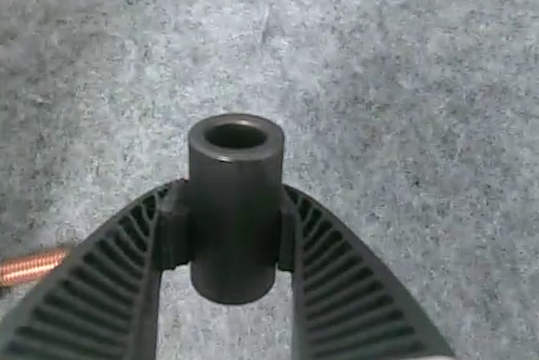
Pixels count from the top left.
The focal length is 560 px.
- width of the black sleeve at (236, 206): 1.9 cm
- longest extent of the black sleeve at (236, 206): 4.2 cm
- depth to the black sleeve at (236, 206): 11.3 cm
